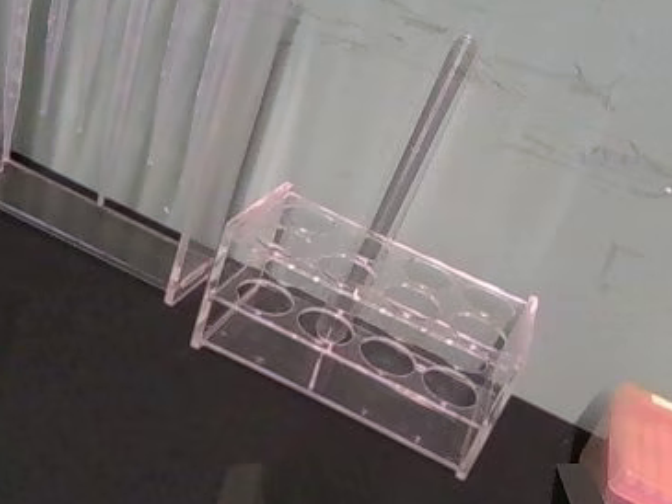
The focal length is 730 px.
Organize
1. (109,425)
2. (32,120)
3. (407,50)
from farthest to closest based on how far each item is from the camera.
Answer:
1. (32,120)
2. (407,50)
3. (109,425)

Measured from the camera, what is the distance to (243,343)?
38.3 centimetres

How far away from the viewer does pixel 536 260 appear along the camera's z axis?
1.305 ft

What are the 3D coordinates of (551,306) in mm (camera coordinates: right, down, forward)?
(122, 31, 404)

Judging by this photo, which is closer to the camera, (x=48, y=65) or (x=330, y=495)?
(x=330, y=495)

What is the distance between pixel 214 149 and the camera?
44.0cm

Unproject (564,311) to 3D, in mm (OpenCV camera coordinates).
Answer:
(129, 34, 403)

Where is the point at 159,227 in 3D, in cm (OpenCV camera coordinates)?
(-11.2, -1.6, 46.7)

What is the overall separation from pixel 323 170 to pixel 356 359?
0.11 meters

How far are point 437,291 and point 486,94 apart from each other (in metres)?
0.12

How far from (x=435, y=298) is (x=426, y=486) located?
11.7 centimetres

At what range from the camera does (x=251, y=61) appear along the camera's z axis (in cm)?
41.4

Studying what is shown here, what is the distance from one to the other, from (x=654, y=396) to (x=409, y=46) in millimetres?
227

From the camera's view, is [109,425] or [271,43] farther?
[271,43]

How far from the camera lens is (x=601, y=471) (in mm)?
338

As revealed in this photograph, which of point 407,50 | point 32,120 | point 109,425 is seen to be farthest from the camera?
point 32,120

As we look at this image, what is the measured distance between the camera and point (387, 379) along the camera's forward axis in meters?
0.39

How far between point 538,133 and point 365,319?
145mm

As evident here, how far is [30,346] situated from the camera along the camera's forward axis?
1.103ft

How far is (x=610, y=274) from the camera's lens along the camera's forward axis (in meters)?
0.39

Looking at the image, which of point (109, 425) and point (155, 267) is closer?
point (109, 425)

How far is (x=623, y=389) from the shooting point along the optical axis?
380 mm

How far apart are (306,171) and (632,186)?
7.12 inches
